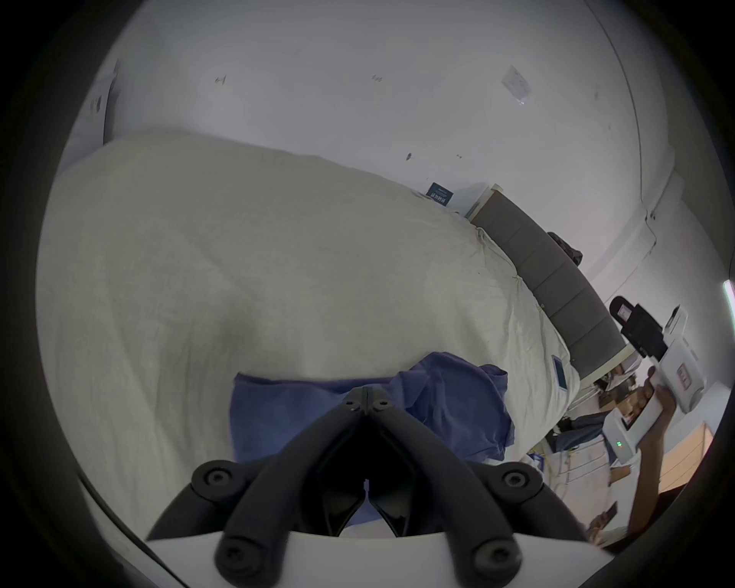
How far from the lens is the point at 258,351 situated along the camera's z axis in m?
0.226

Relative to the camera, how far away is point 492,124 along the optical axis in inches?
33.47

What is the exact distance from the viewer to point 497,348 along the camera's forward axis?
48.6 centimetres

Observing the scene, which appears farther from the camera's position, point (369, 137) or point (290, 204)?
point (369, 137)

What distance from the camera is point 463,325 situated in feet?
1.535

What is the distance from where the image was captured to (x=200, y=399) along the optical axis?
6.26 inches

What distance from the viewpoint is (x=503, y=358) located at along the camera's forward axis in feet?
1.551

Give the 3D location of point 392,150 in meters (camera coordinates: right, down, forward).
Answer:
(0.123, -0.722, 0.931)

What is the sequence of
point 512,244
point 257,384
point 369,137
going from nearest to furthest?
point 257,384, point 369,137, point 512,244

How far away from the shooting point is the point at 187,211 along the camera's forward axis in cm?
28.7

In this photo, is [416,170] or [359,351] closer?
[359,351]

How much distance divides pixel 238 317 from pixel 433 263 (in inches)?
19.57

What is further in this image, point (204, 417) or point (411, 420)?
point (204, 417)

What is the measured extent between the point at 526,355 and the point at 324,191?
0.792 metres

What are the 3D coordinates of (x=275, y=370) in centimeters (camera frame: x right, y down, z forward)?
(-10.5, 8.6, 22.3)

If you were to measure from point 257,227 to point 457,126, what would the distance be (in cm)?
113.8

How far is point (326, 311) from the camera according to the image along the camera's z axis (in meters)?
0.311

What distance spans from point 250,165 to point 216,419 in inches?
25.89

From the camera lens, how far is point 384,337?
334mm

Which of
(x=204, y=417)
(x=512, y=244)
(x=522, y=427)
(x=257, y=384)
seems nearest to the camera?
(x=204, y=417)

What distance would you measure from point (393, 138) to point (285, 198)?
0.751 metres

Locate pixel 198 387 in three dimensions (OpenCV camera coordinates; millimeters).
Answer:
(-174, 95, 164)

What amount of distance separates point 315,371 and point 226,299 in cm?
14.8
